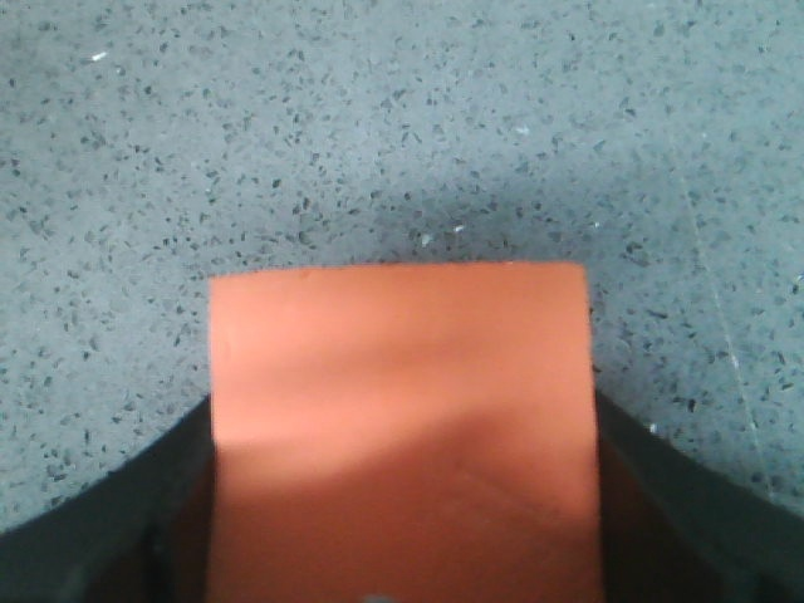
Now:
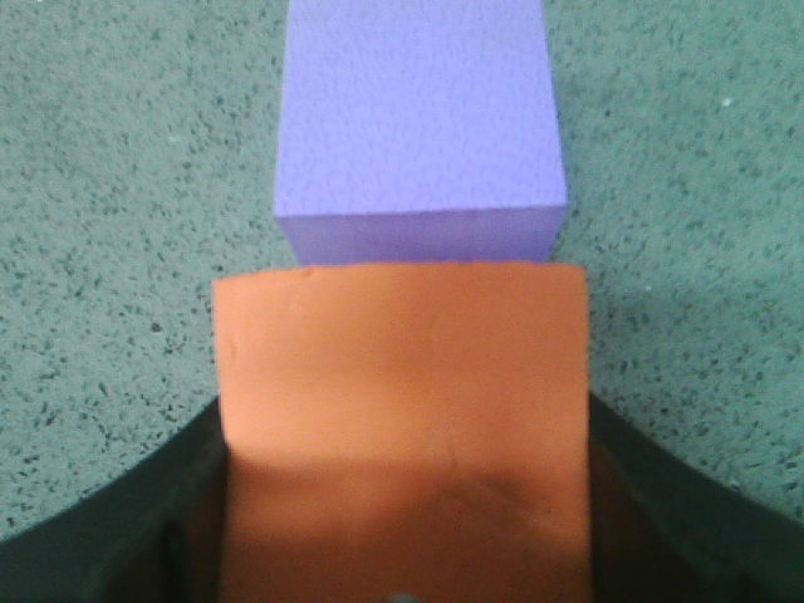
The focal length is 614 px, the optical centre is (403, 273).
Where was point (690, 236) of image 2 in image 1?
[9, 226]
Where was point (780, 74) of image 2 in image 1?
[157, 21]
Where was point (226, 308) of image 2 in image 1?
moved
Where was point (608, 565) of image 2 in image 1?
on the gripper
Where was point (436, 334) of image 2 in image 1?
moved
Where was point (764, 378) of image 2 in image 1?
[52, 385]
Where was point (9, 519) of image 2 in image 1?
out of view
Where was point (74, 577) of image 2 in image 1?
on the gripper
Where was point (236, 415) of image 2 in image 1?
moved
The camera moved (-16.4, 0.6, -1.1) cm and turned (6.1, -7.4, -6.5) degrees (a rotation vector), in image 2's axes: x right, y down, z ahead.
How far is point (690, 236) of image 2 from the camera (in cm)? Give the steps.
Match in image 1: (9, 226)
Lens distortion: small
Without the rotation = (9, 226) rotated by (-6.1, 7.4, 6.5) degrees = (118, 256)
Disparity in x = 118 - 690 = -572 px
Pixels from centre = 118 - 403 = -285 px
Depth = (focal length × move right - pixels from centre × move ahead) / disparity = (614 × (-16.4) - (-285) × (-1.1)) / (-572) = (-10069.6 - 313.5) / (-572) = -10383.1 / (-572) = 18.2 cm
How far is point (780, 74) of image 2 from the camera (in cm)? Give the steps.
Match in image 1: (157, 21)
Lens distortion: small
Without the rotation = (157, 21) rotated by (-6.1, 7.4, 6.5) degrees = (276, 83)
Disparity in x = 276 - 780 = -504 px
Pixels from centre = 276 - 403 = -127 px
Depth = (focal length × move right - pixels from centre × move ahead) / disparity = (614 × (-16.4) - (-127) × (-1.1)) / (-504) = (-10069.6 - 139.7) / (-504) = -10209.3 / (-504) = 20.3 cm
